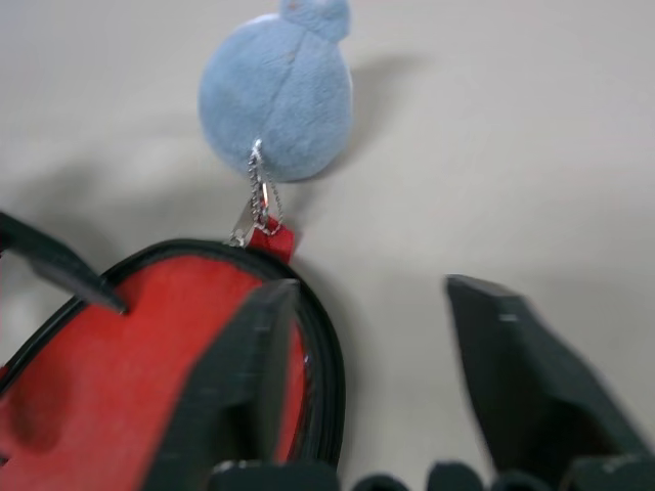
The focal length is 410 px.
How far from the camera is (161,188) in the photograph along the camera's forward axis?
233 mm

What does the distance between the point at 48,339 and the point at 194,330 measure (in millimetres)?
84

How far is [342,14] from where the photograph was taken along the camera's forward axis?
0.562 ft

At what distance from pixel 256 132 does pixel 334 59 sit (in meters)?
0.047

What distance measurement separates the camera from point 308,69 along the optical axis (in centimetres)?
17.4

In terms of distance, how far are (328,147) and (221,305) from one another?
0.292 ft

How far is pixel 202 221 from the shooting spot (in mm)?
212

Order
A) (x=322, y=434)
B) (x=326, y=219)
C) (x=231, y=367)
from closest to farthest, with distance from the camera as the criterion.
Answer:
(x=231, y=367), (x=322, y=434), (x=326, y=219)

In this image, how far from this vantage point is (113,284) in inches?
8.02

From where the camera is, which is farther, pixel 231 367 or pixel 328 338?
pixel 328 338

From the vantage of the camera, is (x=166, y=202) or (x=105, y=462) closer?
(x=105, y=462)

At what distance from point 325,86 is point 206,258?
9.7 cm

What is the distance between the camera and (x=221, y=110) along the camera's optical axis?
0.608 feet

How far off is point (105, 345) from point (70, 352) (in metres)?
0.021

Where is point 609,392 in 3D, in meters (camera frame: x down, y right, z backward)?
(0.025, 0.048, -0.065)

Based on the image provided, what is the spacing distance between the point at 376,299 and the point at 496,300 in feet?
0.286

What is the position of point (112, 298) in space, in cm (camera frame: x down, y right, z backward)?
(2.6, -9.9, -19.0)

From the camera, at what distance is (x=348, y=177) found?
200mm

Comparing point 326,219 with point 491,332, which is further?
point 326,219

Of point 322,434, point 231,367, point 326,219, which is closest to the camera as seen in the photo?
point 231,367

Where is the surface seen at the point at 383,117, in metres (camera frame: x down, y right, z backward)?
(-0.068, 0.033, -0.214)

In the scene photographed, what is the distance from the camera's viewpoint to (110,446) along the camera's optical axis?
0.553 ft

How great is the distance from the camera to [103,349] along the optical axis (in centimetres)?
19.1
